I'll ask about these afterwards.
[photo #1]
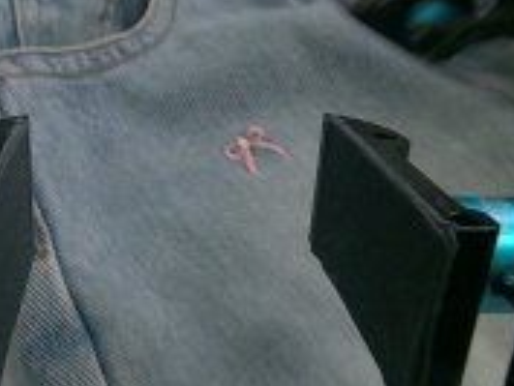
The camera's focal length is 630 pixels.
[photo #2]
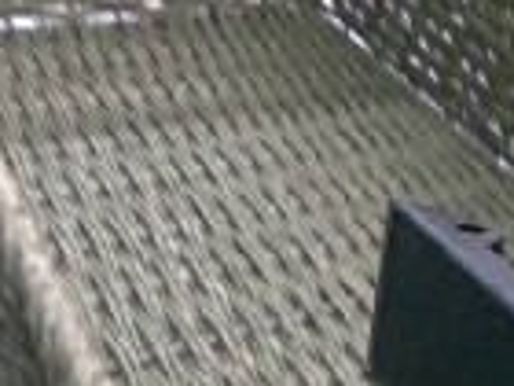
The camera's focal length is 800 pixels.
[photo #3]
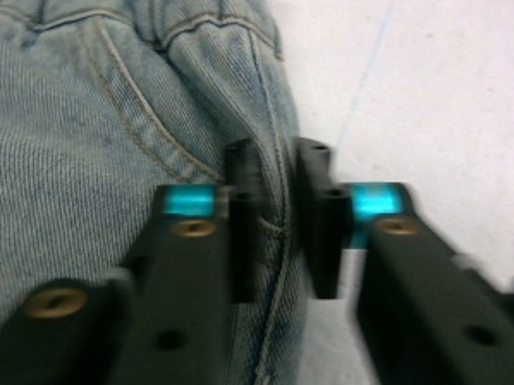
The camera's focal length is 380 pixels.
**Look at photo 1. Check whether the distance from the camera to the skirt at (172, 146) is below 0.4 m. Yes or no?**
Yes.

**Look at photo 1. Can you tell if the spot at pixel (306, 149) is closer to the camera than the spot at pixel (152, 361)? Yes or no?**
No.

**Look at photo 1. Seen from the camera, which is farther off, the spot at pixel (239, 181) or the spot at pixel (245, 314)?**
The spot at pixel (239, 181) is deeper.

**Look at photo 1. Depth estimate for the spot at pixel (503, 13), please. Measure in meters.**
The spot at pixel (503, 13) sits about 0.209 m away.

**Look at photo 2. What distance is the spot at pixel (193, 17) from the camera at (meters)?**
Its depth is about 0.396 m.

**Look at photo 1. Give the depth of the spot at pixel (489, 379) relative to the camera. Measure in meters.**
I'd estimate 0.165 m.

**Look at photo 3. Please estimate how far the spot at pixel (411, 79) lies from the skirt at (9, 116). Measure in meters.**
The distance is about 0.140 m.

